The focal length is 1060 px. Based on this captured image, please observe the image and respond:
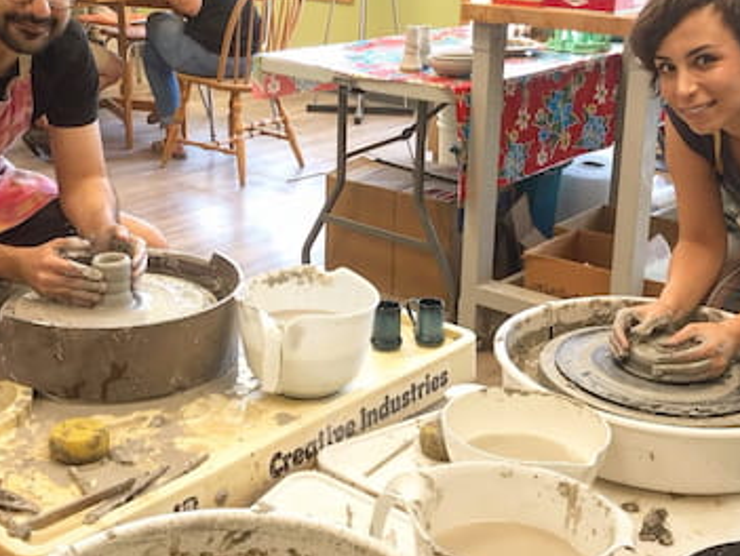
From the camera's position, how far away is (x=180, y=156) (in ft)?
15.8

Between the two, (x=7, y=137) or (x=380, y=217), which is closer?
(x=7, y=137)

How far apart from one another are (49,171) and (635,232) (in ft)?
9.17

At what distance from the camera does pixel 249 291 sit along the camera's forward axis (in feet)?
4.57

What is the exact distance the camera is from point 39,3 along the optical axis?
1652 mm

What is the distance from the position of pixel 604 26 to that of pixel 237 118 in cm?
240

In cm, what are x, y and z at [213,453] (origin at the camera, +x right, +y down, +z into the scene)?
(-17, 19, 116)

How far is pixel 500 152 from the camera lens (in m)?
2.87

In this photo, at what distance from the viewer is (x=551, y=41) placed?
11.5ft

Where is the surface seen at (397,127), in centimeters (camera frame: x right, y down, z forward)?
(14, -80, 556)

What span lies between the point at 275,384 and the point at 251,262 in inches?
89.0

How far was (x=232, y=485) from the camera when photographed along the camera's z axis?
3.77 feet

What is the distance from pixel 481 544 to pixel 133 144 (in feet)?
14.1

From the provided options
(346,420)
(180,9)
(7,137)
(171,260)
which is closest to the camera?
(346,420)

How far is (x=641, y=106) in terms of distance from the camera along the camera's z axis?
2380mm

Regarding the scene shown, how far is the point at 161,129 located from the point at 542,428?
4428 millimetres

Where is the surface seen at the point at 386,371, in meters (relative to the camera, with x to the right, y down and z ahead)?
(0.02, 0.12, 1.38)

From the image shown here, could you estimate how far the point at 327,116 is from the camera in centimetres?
577

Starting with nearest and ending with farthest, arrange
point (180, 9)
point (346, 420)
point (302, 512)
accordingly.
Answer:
1. point (302, 512)
2. point (346, 420)
3. point (180, 9)

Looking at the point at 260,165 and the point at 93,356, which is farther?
the point at 260,165

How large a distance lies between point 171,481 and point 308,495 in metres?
0.14

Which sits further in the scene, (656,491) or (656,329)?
(656,329)

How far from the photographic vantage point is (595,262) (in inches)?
120
